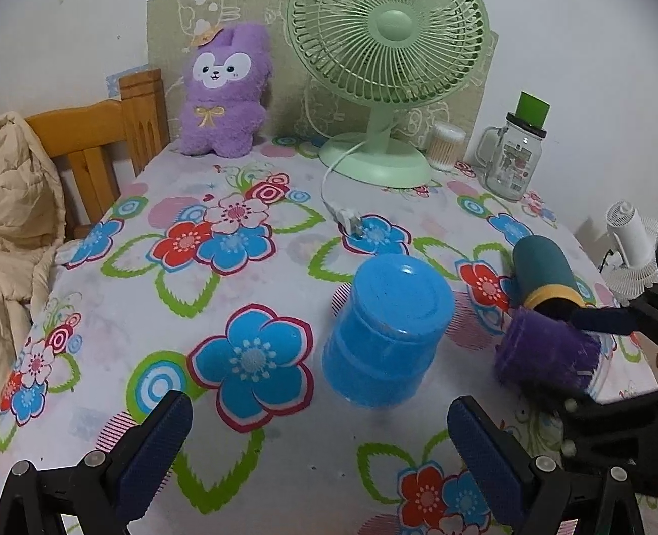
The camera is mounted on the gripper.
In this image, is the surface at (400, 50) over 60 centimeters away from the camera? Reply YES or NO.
NO

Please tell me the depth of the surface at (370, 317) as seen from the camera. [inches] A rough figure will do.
5 inches

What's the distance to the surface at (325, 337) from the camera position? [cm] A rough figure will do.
22 centimeters

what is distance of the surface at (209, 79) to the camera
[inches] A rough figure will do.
14 inches

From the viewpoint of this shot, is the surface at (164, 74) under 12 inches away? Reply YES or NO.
NO

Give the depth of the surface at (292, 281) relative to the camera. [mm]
253 millimeters

